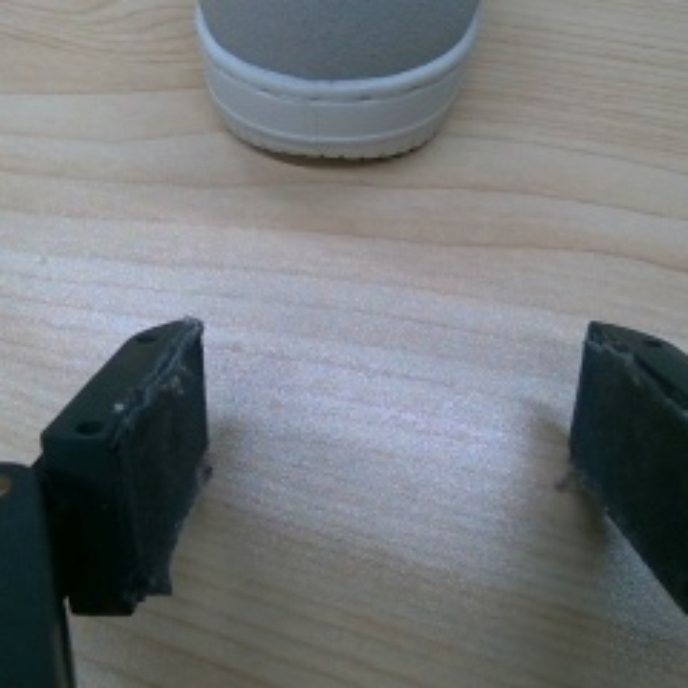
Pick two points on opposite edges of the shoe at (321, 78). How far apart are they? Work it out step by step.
Physical size ≈ 5.2 cm
Endpoints: (207, 78), (460, 78)
Size in the image = 460 − 207 = 253 px
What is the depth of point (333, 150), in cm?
13.1
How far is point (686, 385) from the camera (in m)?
0.071
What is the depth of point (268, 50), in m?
0.114
